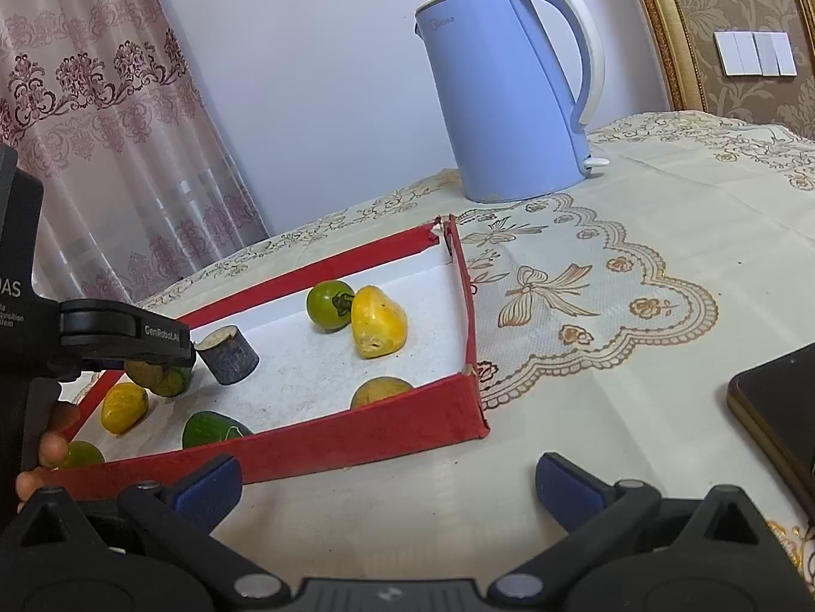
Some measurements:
Comparing closeness to the camera, which of these claims is a mistake: the blue kettle is nearer or the yellow fruit near (380, 327) is nearer? Answer: the blue kettle is nearer
Printed on a clear overhead transparency and flipped over, which side of the blue kettle would the yellow fruit near (380, 327) show up on, right or left? Answer: right
If the camera faces along -z, as in OpenGL, which would have the smaller z coordinate, the blue kettle or the yellow fruit near (380, 327)? Answer: the blue kettle
Which way do you tap the yellow fruit near (380, 327), right or left in this view, to close the gap between it and the blue kettle? Answer: right
If the picture were mirrored top-to-bottom, would the yellow fruit near (380, 327) then sit nearer the top edge than the blue kettle? Answer: yes
